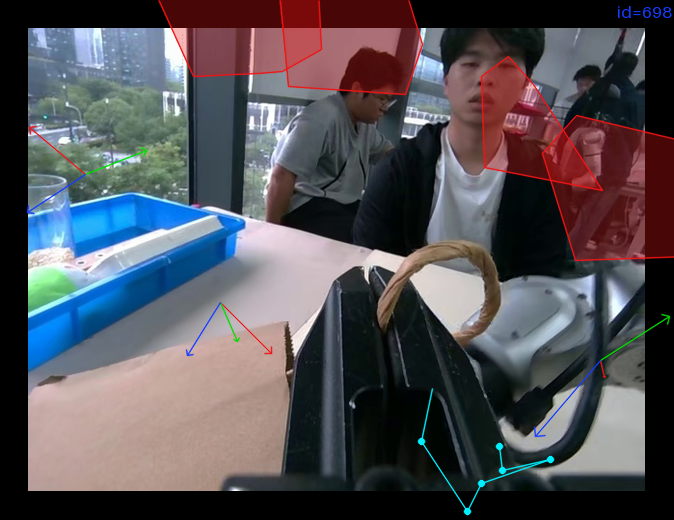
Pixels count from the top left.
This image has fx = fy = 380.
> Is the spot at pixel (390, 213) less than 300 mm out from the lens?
No
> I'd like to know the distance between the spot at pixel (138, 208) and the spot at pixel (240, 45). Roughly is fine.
631 mm
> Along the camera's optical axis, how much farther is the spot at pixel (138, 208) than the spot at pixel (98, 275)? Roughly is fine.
262 mm
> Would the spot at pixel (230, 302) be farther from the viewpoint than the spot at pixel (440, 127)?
No
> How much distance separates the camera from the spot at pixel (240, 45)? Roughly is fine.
1030 mm
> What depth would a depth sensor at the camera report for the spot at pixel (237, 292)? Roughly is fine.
509 mm
